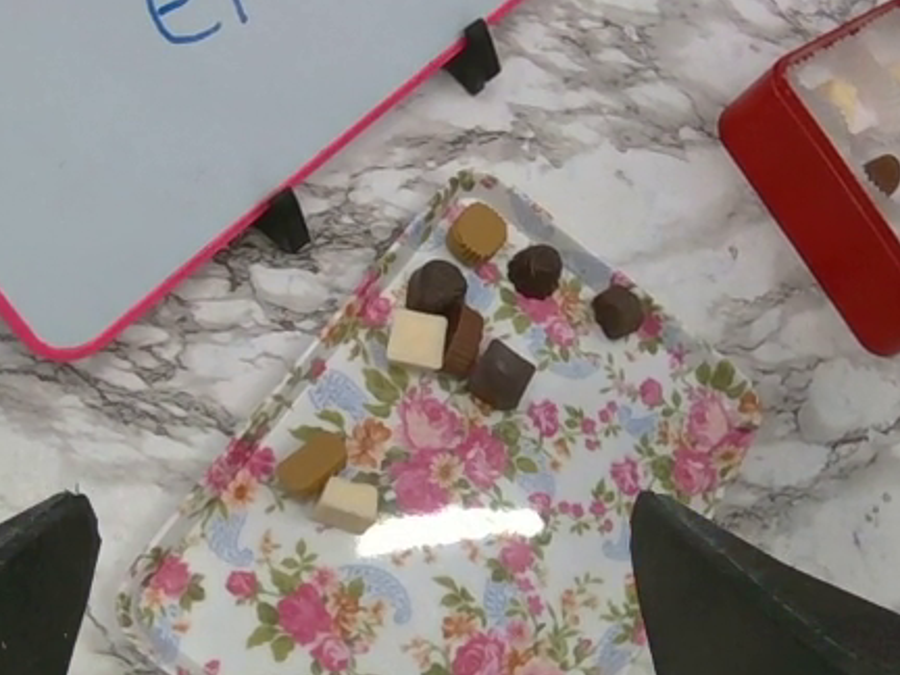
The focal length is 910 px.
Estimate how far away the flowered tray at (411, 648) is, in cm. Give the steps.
Real span ≈ 21.6 cm
Opposite edges: (282, 385), (631, 655)
Apparent span = √((631 − 282)² + (655 − 385)²) = 441 px
Distance = focal length × real span ÷ apparent span = 910 × 21.6 ÷ 441 = 44.6 cm
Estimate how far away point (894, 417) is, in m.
0.534
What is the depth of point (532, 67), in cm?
52.6
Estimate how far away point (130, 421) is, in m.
0.410
